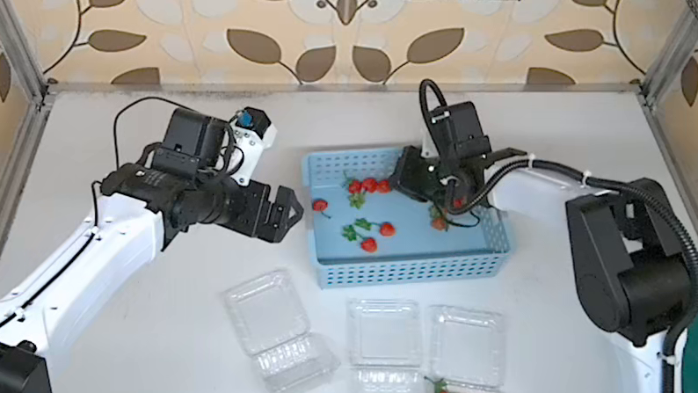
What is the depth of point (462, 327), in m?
0.922
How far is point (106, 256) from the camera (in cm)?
53.4
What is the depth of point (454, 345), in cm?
91.2
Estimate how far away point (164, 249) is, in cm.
61.8
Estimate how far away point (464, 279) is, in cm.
96.7
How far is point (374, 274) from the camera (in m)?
0.941
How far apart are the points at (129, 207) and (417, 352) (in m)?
0.501
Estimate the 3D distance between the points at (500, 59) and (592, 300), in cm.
70.1
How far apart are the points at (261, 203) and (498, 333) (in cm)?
41.7
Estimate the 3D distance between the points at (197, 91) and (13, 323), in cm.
82.1
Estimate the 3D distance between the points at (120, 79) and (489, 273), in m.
0.778
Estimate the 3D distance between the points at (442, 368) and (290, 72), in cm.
62.1
